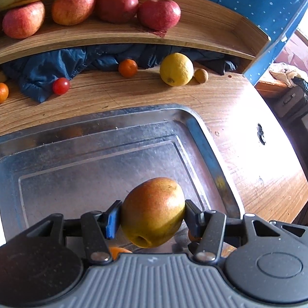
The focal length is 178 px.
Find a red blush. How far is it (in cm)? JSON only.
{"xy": [153, 211], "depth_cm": 11.2}
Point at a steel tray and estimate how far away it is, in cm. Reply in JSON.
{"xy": [209, 157], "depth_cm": 24.2}
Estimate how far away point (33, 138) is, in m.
0.175
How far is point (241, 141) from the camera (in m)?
0.295
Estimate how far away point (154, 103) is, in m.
0.266
